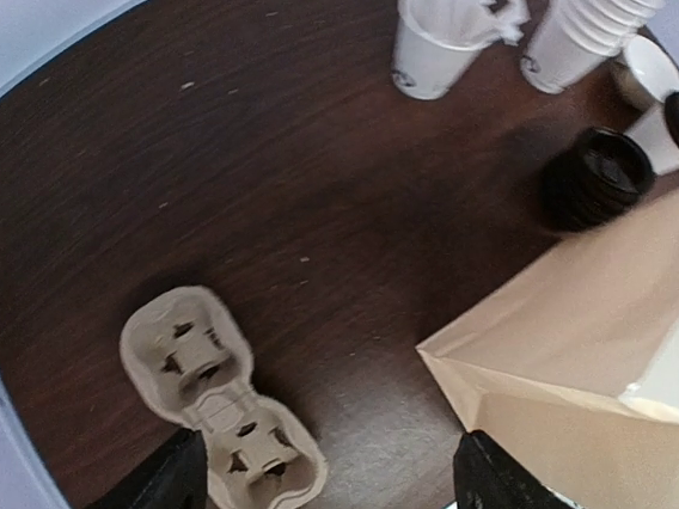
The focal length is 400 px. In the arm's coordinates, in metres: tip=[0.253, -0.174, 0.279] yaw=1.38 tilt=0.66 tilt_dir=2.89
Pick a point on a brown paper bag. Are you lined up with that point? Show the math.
Brown paper bag: pixel (573, 365)
Where the gripper would land, going straight down: (317, 372)
Gap right in the image ≈ 0.112 m
Gap up in the image ≈ 0.015 m
Image right, in the arm's axes = (cos(yaw), sin(yaw)) = (cos(1.38), sin(1.38)) = (0.190, 0.982)
Image up, in the arm's axes = (-sin(yaw), cos(yaw)) = (-0.982, 0.190)
Move = gap right × image right + gap up × image up = 0.112 × (0.190, 0.982) + 0.015 × (-0.982, 0.190) = (0.007, 0.113) m
Target = tip + move = (0.253, -0.174) + (0.007, 0.113) = (0.260, -0.061) m
Distance to move = √(0.007² + 0.113²) = 0.113 m
Lined up (within 0.02 m)? 0.113 ≥ 0.02, so no
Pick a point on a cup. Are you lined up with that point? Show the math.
Cup: pixel (429, 66)
Where the gripper would land, going straight down: (317, 372)
Gap right in the image ≈ 0.103 m
Gap up in the image ≈ 0.279 m
Image right, in the arm's axes = (cos(yaw), sin(yaw)) = (cos(1.38), sin(1.38)) = (0.190, 0.982)
Image up, in the arm's axes = (-sin(yaw), cos(yaw)) = (-0.982, 0.190)
Move = gap right × image right + gap up × image up = 0.103 × (0.190, 0.982) + 0.279 × (-0.982, 0.190) = (-0.254, 0.154) m
Target = tip + move = (0.253, -0.174) + (-0.254, 0.154) = (-0.001, -0.020) m
Distance to move = √((-0.254)² + 0.154²) = 0.297 m
Lined up (within 0.02 m)? 0.297 ≥ 0.02, so no
